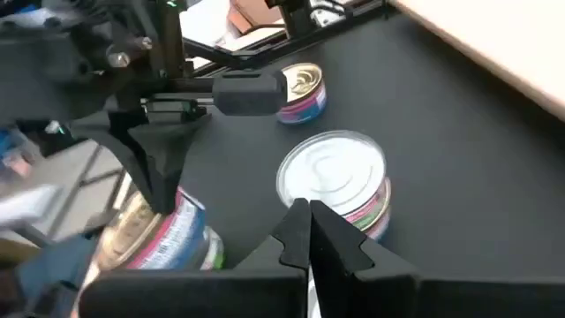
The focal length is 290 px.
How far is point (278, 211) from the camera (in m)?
0.31
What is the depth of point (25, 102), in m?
0.12
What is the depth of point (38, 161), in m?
2.97
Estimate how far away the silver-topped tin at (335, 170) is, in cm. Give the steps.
Physical size ≈ 8.6 cm
Opposite edges: (281, 162), (384, 179)
Size in pixels = √((384 - 281)² + (179 - 162)²) = 104 px
Depth = focal length × physical size / size in pixels = 290 × 8.6 / 104 = 24.0 cm
